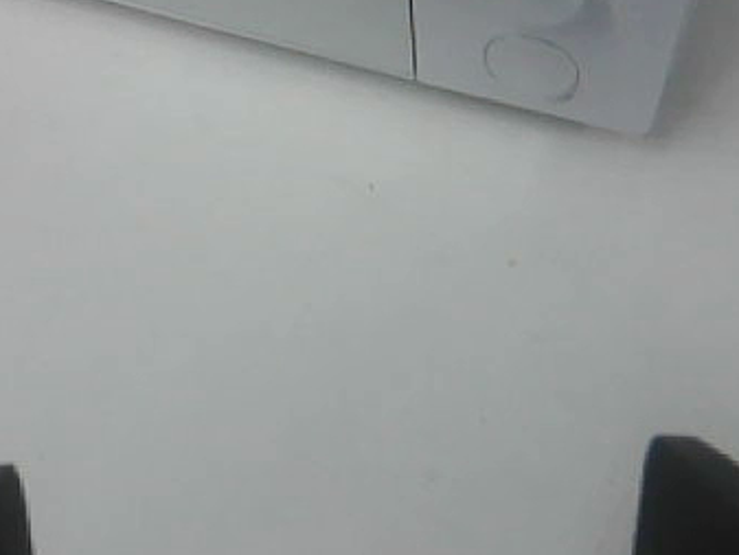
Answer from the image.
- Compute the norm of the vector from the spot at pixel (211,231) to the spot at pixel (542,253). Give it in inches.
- That's roughly 5.1 in.
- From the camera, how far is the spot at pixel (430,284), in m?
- Close to 0.415 m.
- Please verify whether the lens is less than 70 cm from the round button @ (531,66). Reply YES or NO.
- YES.
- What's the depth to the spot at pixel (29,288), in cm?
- Somewhere near 42.0 cm.
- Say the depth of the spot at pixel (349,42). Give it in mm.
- Roughly 436 mm from the viewpoint.
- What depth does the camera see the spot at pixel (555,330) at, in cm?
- I'd say 40.5 cm.
